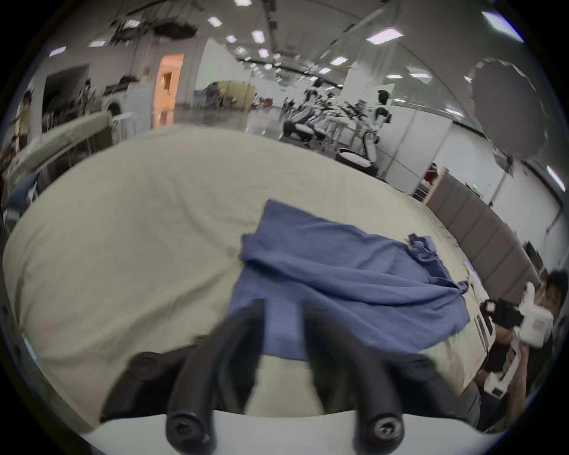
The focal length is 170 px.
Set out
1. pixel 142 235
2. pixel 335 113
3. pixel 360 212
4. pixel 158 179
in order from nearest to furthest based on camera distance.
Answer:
pixel 142 235, pixel 158 179, pixel 360 212, pixel 335 113

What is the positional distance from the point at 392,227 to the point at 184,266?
0.557 m

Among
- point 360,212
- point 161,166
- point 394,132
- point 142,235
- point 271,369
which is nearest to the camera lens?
point 271,369

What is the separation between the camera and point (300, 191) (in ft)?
1.468

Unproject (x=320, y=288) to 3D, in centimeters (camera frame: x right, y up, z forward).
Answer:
(5.0, -8.4, 22.1)

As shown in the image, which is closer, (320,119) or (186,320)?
(186,320)

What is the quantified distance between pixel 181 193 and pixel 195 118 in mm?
5016

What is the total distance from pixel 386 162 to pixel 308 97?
221.2cm

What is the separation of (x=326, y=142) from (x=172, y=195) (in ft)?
16.951

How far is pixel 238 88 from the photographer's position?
5.382 m

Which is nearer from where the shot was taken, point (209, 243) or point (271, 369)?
point (271, 369)

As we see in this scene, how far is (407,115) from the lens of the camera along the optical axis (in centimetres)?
237.7

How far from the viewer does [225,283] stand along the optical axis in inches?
7.48

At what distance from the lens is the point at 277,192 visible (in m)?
0.403

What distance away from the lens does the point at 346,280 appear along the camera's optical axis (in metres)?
0.233

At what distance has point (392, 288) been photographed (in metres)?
0.240

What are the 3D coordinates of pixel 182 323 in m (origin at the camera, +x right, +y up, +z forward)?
(-0.107, -0.100, 0.137)

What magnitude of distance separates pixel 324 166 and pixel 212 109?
683.3cm

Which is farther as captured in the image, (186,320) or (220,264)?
(220,264)

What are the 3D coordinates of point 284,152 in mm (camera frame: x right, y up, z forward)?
(-1, 348, 717)

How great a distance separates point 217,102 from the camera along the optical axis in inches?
196.04

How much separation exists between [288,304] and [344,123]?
4113 millimetres

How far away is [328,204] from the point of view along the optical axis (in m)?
0.438
